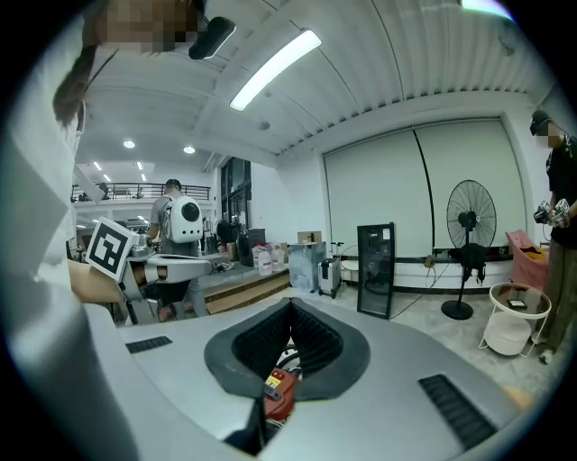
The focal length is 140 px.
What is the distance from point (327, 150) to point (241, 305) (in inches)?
127.77

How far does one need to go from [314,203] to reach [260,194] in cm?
191.1

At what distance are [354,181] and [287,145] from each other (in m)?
1.73

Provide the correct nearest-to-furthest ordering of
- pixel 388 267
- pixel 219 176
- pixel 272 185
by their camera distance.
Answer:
1. pixel 388 267
2. pixel 272 185
3. pixel 219 176

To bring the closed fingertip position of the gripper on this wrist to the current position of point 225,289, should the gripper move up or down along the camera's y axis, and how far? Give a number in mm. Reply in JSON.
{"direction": "down", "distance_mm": 874}

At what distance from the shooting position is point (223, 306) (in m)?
1.63

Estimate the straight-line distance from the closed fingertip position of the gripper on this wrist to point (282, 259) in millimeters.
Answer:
2969

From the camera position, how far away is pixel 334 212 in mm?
2614

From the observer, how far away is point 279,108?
1694 millimetres

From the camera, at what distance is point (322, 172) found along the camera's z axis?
8.544 ft

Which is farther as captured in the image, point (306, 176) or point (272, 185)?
point (272, 185)

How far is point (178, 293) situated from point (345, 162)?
2925 millimetres

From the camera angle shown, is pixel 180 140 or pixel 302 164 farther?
pixel 302 164

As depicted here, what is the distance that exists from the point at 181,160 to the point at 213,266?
6.78m

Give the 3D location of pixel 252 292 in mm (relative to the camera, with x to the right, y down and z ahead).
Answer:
(-641, 997, 2099)

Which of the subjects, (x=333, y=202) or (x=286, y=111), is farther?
(x=333, y=202)

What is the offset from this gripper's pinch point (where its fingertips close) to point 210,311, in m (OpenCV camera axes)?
(-1.062, 0.990, 1.382)

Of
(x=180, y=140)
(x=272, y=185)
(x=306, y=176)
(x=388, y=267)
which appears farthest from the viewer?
(x=272, y=185)

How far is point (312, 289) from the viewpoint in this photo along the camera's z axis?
2150 mm

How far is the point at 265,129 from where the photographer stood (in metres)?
1.69

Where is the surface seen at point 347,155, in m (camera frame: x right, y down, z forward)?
(1.094, -1.508, 2.340)

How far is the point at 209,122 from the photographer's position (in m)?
1.69

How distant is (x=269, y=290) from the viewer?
2.17m

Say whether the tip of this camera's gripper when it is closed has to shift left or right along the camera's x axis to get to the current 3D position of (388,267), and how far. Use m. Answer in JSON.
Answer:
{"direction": "right", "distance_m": 0.999}

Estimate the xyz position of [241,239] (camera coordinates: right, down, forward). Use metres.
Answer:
(-1.257, 0.172, 3.263)

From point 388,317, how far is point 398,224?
1443mm

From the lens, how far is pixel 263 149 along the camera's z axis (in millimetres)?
2853
